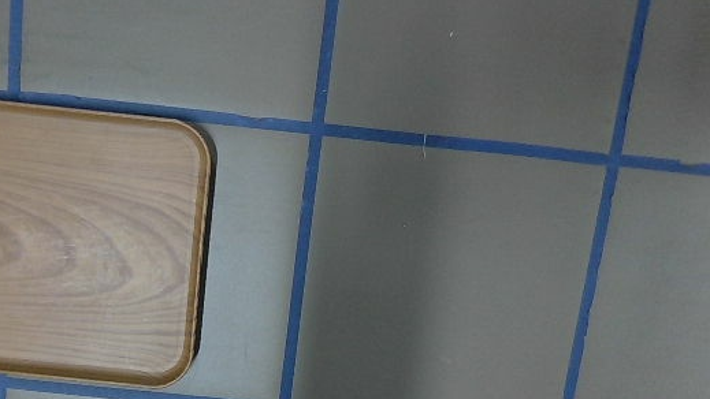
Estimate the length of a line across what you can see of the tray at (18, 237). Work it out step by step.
True size ≈ 22.2 cm
Edge pixels: (1, 369), (27, 106)
Size in the image = √((27 - 1)² + (369 - 106)²) = 264 px
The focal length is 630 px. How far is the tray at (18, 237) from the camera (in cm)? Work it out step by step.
Depth = focal length × true size / size in the image = 630 × 22.2 / 264 = 53.0 cm
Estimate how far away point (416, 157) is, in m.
0.51
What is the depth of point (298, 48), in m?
0.50
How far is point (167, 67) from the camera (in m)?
0.50
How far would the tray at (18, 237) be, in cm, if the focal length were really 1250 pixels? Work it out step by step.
Depth = focal length × true size / size in the image = 1250 × 22.2 / 264 = 105.1 cm
